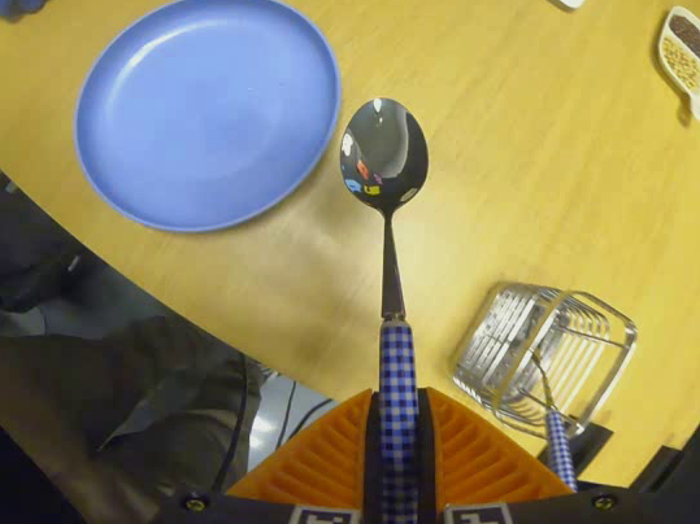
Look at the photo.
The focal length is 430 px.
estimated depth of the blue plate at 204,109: 29.4 centimeters
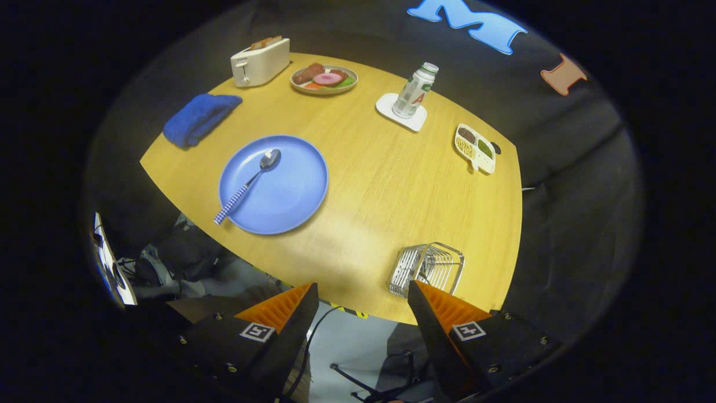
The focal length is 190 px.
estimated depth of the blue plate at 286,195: 32.5 centimeters
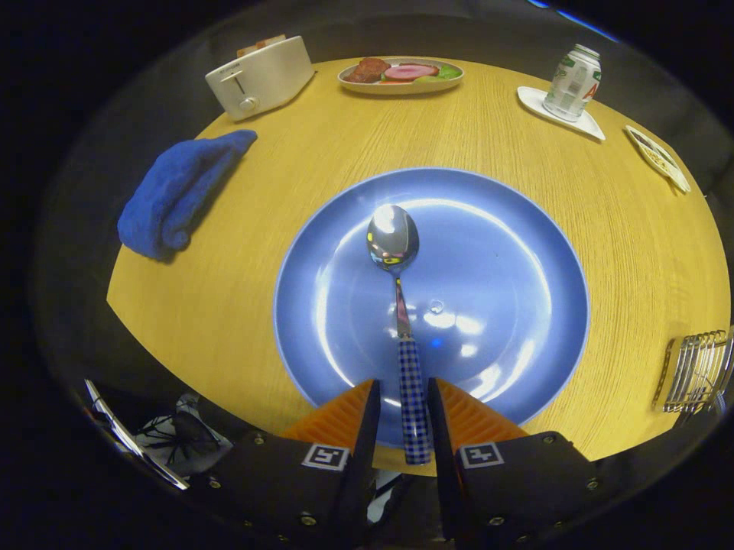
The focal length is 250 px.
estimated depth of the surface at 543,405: 10.3 centimeters
